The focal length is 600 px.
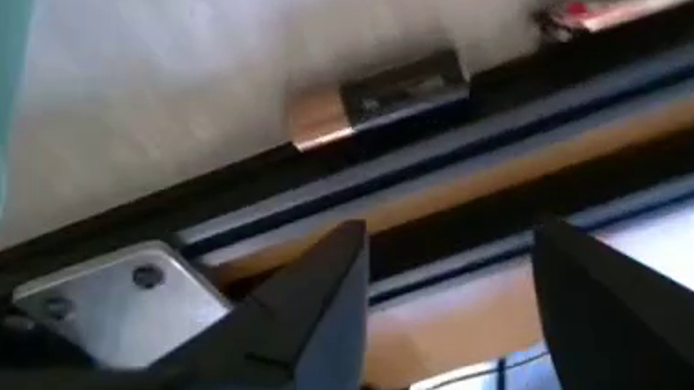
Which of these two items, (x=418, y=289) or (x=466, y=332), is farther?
(x=466, y=332)

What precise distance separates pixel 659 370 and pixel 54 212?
0.565 ft

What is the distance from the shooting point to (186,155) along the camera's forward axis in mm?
173

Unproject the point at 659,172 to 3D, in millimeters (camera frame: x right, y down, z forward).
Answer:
(101, -7, 184)

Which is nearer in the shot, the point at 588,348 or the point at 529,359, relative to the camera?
the point at 588,348

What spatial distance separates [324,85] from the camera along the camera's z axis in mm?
160

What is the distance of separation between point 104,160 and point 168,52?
4.2 centimetres

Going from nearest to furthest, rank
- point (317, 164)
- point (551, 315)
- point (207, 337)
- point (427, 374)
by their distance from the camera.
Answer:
point (207, 337) → point (551, 315) → point (317, 164) → point (427, 374)

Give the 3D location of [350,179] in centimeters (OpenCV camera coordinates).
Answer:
(0.1, -0.4, 16.4)

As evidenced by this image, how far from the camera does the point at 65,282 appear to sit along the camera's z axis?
7.11 inches

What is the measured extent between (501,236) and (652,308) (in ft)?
0.409

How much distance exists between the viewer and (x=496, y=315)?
0.836 feet

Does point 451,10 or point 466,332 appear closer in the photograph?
point 451,10

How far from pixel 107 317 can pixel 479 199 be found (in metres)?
0.123

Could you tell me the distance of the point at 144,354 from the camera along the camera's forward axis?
0.690ft

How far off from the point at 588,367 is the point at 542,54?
0.098 meters

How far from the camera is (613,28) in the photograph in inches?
5.83

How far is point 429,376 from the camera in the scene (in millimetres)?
289

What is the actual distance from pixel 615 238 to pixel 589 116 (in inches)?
2.44

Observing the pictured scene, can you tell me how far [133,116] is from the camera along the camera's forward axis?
16.2 cm

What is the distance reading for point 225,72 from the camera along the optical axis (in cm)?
15.4

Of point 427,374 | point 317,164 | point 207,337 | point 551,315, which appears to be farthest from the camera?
point 427,374

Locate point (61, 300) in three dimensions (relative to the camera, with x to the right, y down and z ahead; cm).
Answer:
(-8.4, 3.1, 18.6)
